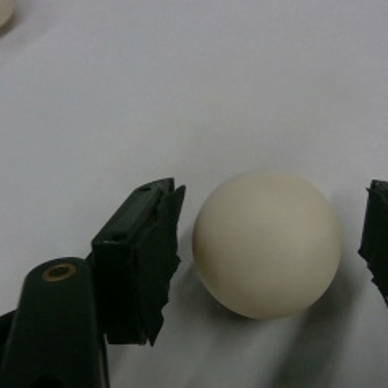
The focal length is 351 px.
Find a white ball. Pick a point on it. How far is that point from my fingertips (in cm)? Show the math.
Where the fingertips would meet: at (271, 214), depth ≈ 11.2 cm
White ball: at (267, 245), depth ≈ 7.8 cm
Forward = object depth - fingertip depth = 7.8 - 11.2 = -3.4 cm
Right of the fingertips ≈ -0.4 cm
Down from the fingertips ≈ 0.5 cm
Total distance = √(forward² + right² + down²) = √((-3.4)² + (-0.4)² + 0.5²) = 3.5 cm
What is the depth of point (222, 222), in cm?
8.3
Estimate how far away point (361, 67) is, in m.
0.15
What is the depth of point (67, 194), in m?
0.13
